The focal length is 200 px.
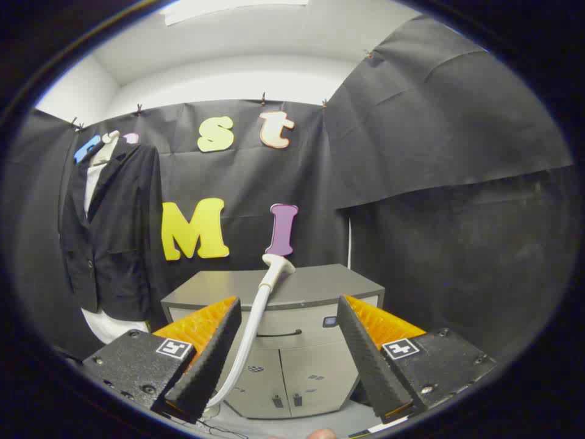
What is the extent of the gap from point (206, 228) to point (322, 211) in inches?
23.87

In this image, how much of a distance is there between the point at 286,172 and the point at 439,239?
2.661 feet

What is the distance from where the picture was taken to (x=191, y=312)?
1.123 ft

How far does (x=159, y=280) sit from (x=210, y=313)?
471mm

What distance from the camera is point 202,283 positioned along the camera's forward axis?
49.3 centimetres

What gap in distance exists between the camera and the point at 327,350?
384mm

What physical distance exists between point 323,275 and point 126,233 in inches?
23.54

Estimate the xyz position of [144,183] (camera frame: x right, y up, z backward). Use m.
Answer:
(-0.433, 0.122, -0.442)

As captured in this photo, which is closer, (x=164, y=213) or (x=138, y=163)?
(x=138, y=163)

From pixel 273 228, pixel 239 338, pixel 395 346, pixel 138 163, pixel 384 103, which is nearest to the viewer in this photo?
pixel 395 346

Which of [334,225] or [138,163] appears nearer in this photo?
[138,163]

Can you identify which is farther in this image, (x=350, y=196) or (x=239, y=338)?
(x=350, y=196)

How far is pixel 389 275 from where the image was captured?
68.3cm

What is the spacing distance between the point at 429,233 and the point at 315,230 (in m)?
0.641

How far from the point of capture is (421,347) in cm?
5.7

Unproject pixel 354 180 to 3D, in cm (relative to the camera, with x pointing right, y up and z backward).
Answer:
(26.4, 19.3, -79.8)

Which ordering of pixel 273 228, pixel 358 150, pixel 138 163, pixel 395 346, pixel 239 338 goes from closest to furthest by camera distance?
pixel 395 346, pixel 239 338, pixel 138 163, pixel 358 150, pixel 273 228

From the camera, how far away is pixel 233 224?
92.0cm

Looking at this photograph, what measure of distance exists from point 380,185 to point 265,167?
59.2 cm

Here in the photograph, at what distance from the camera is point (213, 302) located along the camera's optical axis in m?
0.372

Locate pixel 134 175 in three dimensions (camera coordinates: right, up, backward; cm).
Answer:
(-46.6, 15.3, -42.4)

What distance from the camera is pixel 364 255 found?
87.7cm

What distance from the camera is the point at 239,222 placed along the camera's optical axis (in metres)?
0.933
